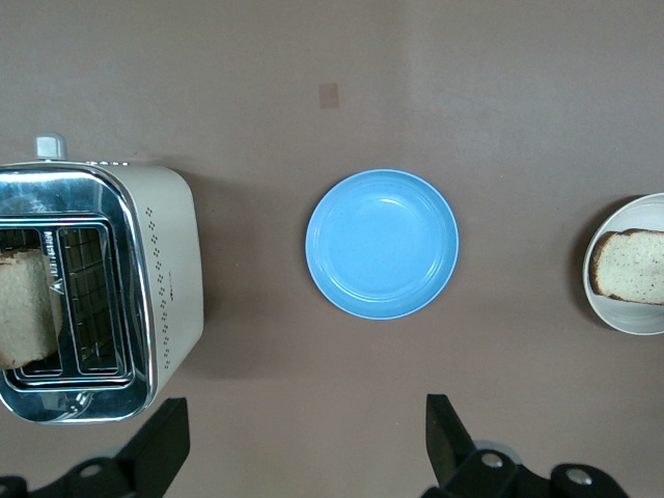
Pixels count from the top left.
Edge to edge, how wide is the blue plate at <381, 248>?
approximately 7.8 inches
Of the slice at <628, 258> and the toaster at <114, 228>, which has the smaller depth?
the toaster
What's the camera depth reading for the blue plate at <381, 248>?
approximately 21.1 inches
